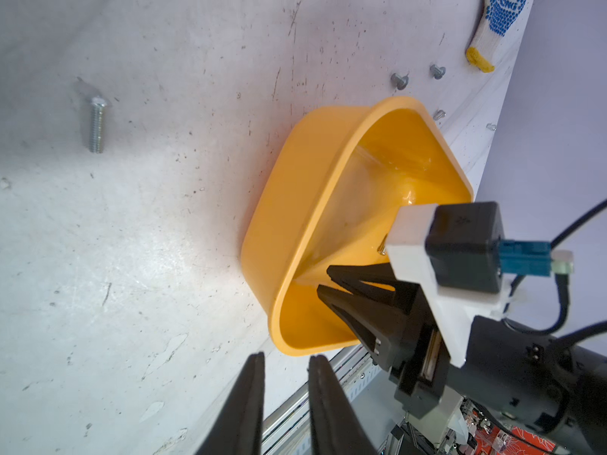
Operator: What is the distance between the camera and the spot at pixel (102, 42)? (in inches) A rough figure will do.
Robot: The spot at pixel (102, 42) sits about 4in away.
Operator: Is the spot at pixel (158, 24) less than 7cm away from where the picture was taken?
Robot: no
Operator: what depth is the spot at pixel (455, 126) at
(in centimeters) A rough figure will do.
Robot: I'd estimate 37cm.
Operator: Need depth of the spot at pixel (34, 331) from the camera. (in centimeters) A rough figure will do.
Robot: Around 12cm.
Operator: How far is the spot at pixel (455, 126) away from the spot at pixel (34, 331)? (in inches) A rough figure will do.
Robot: They're about 18in apart.
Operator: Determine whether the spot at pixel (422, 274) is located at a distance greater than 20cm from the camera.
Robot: no
